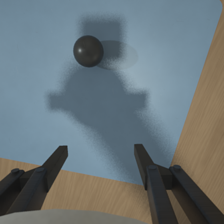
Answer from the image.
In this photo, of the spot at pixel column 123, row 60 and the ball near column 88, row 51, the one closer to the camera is the ball near column 88, row 51.
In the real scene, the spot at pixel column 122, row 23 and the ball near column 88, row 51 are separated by 7.6 cm, point to point.
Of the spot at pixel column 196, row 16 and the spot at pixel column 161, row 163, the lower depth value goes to the spot at pixel column 196, row 16.
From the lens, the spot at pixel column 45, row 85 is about 26.6 cm away.
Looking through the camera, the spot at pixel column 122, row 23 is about 24.5 cm away.
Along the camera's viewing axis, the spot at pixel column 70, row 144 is 28.9 cm out.
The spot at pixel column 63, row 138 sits 28.7 cm from the camera.
